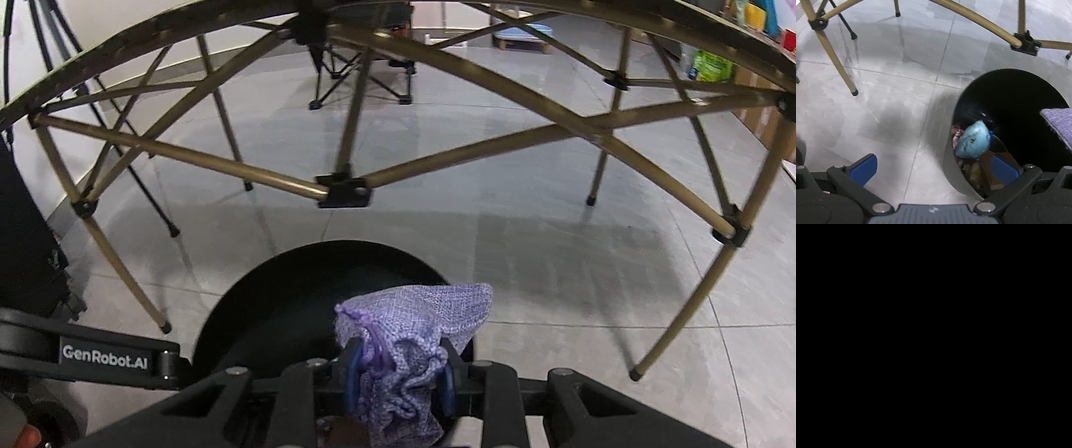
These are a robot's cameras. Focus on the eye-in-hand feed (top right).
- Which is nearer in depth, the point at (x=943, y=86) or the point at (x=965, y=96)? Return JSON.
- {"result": "point at (x=965, y=96)"}
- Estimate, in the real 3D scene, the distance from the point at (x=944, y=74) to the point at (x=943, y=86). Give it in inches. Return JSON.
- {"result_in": 1.9}
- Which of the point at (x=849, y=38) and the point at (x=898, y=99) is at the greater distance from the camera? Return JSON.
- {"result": "point at (x=849, y=38)"}
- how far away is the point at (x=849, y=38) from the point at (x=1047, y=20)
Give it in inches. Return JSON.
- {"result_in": 41.3}
